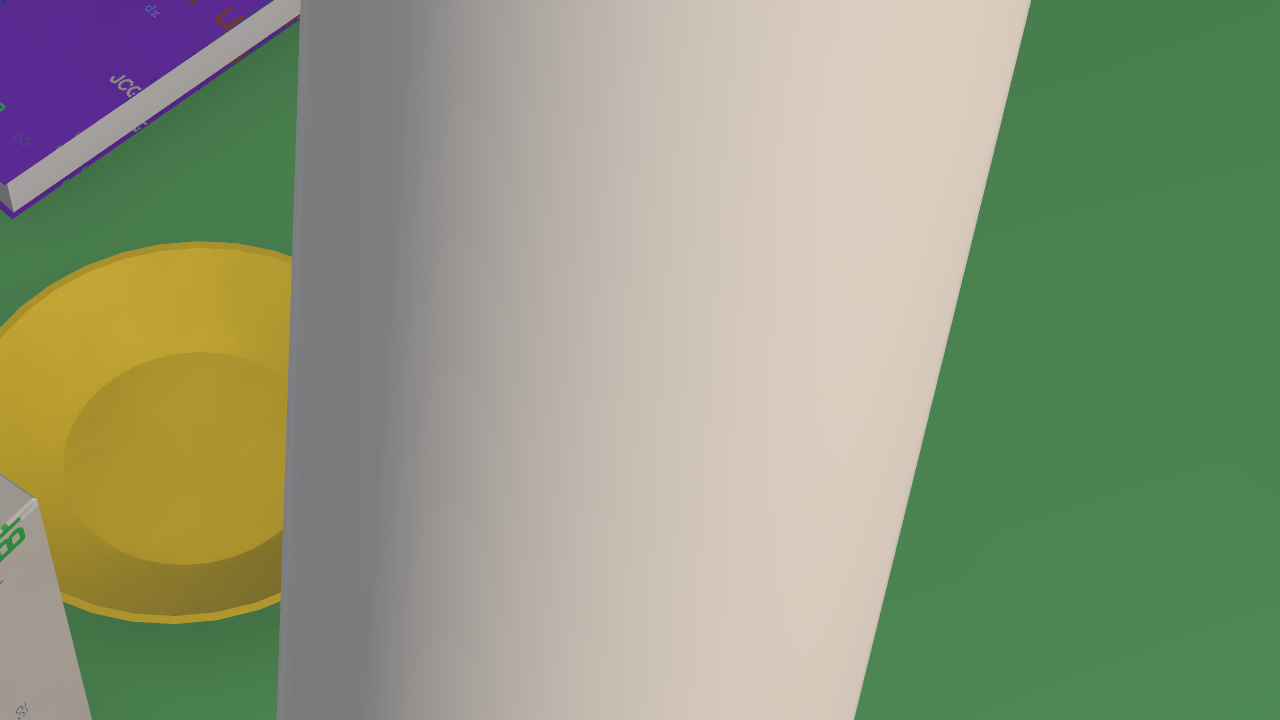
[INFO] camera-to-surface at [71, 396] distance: 102.0 centimetres
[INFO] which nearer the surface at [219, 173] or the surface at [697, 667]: the surface at [697, 667]
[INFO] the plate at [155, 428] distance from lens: 101.7 centimetres
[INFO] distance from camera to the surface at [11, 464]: 99.5 centimetres
